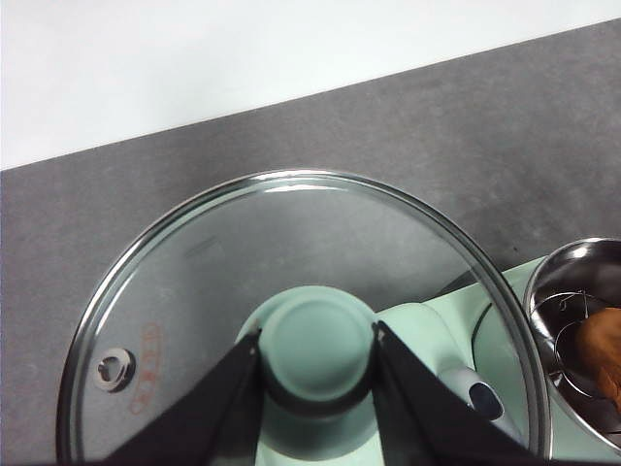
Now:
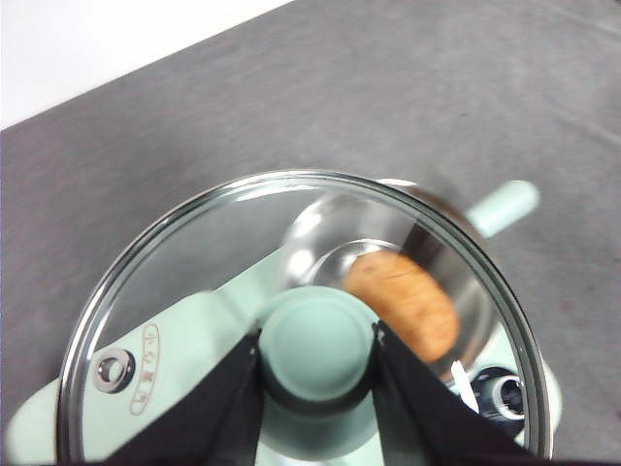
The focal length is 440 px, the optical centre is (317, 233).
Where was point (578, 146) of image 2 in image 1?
out of view
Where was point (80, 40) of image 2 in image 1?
[323, 51]
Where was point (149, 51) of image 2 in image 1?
[367, 71]
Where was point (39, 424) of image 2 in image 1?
hidden
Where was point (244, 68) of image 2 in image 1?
[447, 102]
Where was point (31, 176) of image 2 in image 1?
[252, 160]
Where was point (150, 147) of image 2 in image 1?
[355, 157]
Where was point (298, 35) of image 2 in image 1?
[502, 80]
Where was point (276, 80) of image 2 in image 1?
[476, 118]
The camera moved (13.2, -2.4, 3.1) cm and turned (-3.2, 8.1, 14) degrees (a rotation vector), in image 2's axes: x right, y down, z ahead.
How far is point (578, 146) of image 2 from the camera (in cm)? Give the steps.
In image 1: out of view, so can't triangulate
Estimated depth ≈ 55.5 cm
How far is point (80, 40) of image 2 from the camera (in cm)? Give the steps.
In image 1: (323, 51)
Lens distortion: small
With the camera's turn undone = (323, 51) rotated by (3.2, -8.1, -14) degrees = (211, 31)
Parallax in x = 211 - 80 = 131 px
Pixels from centre = 211 - 317 = -106 px
Depth = (focal length × move right - pixels from centre × move ahead) / parallax = (440 × 13.2 - (-106) × 3.1) / 131 = (5808 - (-328.6)) / 131 = 6136.6 / 131 = 46.8 cm
